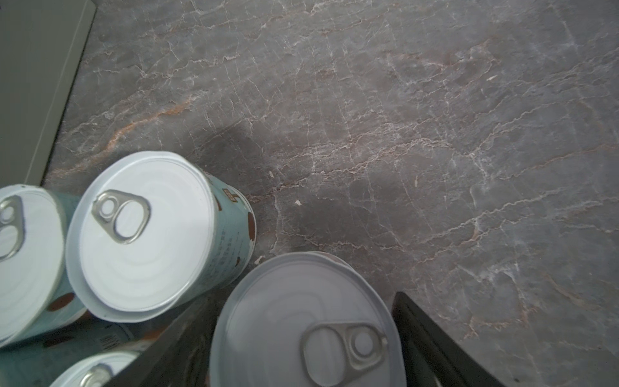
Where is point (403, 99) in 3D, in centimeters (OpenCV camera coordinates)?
(7.9, -6.3, 17.1)

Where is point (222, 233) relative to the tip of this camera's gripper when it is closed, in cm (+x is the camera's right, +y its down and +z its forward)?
(-4.0, -2.7, 1.4)

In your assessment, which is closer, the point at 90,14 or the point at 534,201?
the point at 534,201

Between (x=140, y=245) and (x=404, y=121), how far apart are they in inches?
7.19

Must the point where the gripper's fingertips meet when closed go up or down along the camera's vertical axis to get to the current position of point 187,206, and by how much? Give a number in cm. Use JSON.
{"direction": "up", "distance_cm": 4.1}

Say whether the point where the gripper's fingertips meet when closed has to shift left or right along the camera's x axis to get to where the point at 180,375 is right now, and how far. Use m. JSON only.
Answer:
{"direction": "left", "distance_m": 0.037}

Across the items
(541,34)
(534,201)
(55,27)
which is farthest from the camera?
(55,27)

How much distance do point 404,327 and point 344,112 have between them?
0.461ft

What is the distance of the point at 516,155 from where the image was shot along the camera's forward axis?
151 millimetres

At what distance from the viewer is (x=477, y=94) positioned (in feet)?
0.543

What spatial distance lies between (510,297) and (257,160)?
7.36 inches

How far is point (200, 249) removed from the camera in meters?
0.100

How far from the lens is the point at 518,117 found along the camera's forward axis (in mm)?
158

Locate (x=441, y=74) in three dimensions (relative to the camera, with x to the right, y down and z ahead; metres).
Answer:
(0.110, -0.083, 0.173)

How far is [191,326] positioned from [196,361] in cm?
1.3

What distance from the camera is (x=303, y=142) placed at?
0.564ft

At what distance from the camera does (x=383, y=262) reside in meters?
0.144

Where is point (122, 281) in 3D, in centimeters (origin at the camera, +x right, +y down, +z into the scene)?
(-8.4, 4.2, 10.0)

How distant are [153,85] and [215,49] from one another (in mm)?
66

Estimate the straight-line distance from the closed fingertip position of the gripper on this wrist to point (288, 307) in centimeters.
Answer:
1.5

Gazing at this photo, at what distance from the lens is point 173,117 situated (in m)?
0.192

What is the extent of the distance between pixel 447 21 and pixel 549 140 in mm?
118

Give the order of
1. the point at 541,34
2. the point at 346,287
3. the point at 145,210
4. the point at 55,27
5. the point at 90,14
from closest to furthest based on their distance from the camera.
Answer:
1. the point at 346,287
2. the point at 145,210
3. the point at 541,34
4. the point at 55,27
5. the point at 90,14

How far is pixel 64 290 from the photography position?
10.6cm

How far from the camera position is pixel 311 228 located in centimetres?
15.5

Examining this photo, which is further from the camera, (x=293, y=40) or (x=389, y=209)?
(x=293, y=40)
